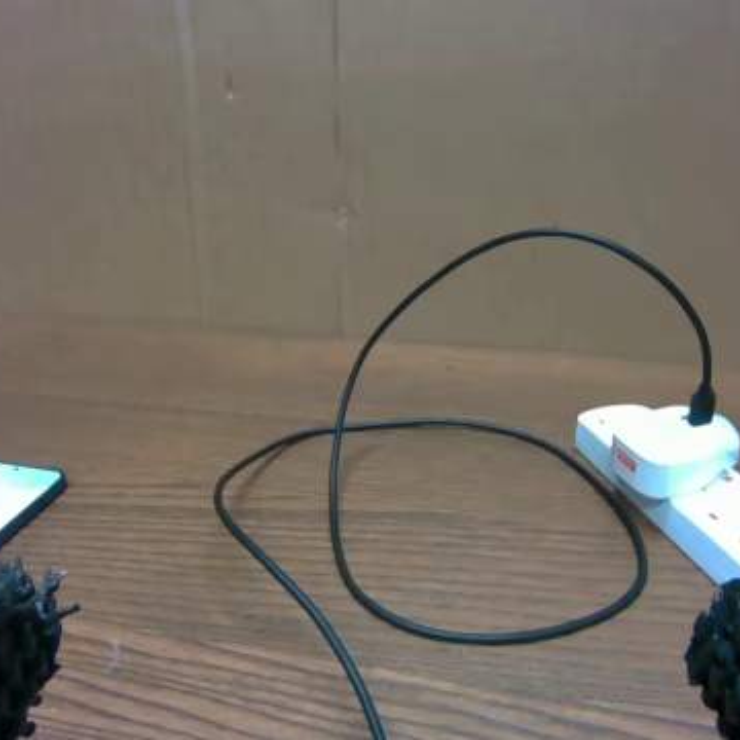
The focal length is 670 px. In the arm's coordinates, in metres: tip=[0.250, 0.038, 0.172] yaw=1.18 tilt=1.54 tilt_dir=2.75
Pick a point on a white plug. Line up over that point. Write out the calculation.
White plug: pixel (669, 461)
Going straight down, the gripper lands: below the image
Offset right in the image ≈ 0.153 m
Offset up in the image ≈ 0.239 m
Image right, in the arm's axes = (cos(yaw), sin(yaw)) = (cos(1.18), sin(1.18)) = (0.381, 0.925)
Image up, in the arm's axes = (-sin(yaw), cos(yaw)) = (-0.925, 0.381)
Move = offset right × image right + offset up × image up = 0.153 × (0.381, 0.925) + 0.239 × (-0.925, 0.381) = (-0.163, 0.233) m
Goal = tip + move = (0.250, 0.038) + (-0.163, 0.233) = (0.087, 0.271) m
Distance to move = √((-0.163)² + 0.233²) = 0.284 m
Lined up already (within 0.02 m)? 0.284 ≥ 0.02, so no
